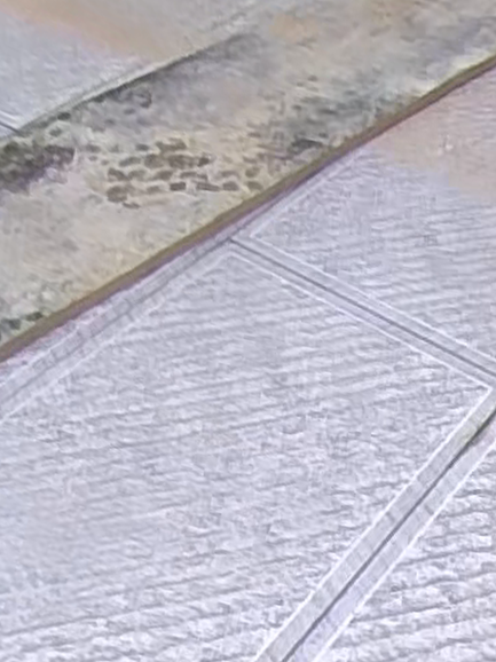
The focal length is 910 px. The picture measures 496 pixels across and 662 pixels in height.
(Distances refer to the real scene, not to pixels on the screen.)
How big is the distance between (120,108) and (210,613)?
1.913 feet

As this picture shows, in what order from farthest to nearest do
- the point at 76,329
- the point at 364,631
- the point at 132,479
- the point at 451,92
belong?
the point at 451,92, the point at 76,329, the point at 132,479, the point at 364,631

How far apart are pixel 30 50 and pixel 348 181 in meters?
0.448

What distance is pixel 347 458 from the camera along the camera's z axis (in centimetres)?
64.9

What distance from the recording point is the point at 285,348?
72.9 cm

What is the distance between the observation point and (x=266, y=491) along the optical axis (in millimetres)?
632

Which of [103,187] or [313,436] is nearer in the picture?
[313,436]

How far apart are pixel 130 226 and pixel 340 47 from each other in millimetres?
370

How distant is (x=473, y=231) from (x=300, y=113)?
0.781 feet

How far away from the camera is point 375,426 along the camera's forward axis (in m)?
0.667

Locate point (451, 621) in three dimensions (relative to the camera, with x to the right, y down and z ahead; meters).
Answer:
(0.126, 0.180, 0.551)

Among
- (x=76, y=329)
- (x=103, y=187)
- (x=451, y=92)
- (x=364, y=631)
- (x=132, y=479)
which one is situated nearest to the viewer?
(x=364, y=631)

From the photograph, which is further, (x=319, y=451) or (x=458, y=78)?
(x=458, y=78)

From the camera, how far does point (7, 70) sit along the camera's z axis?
1.071 meters

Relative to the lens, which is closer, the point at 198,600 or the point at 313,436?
the point at 198,600

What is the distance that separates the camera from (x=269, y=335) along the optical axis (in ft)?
2.436

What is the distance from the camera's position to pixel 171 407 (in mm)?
694

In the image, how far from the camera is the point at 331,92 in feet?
3.199

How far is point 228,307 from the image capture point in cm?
77.0

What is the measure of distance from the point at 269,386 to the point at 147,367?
3.88 inches

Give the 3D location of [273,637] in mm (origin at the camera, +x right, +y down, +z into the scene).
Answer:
(16, 187, 553)

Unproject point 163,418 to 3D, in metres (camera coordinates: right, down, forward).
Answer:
(-0.062, 0.066, 0.687)

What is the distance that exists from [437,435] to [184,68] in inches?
22.39
